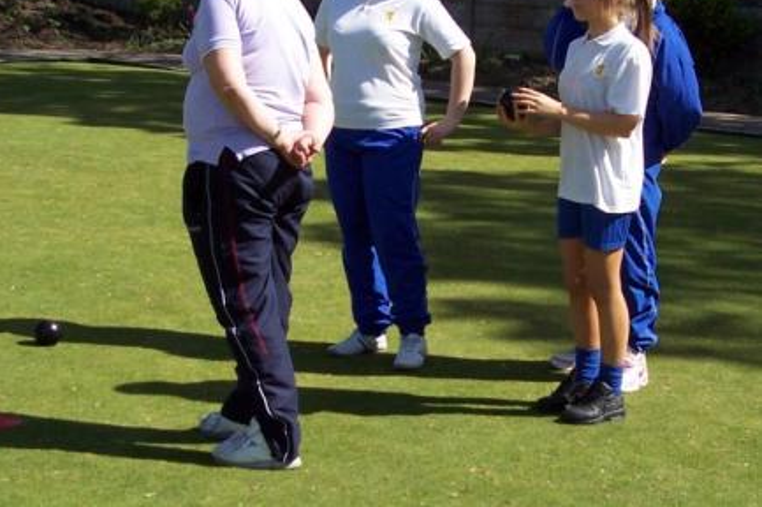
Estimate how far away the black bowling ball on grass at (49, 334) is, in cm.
689.8
